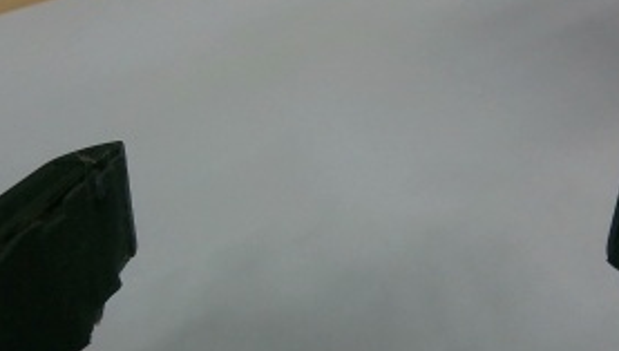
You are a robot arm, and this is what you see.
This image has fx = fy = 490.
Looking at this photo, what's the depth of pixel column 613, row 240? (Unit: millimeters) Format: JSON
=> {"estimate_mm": 90}
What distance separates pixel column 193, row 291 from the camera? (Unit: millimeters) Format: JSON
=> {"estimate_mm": 193}
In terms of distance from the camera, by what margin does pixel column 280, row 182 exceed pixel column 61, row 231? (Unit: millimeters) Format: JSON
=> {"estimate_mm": 153}
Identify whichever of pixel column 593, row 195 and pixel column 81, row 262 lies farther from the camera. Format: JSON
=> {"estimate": "pixel column 593, row 195"}
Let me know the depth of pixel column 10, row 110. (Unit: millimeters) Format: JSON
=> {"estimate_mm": 262}
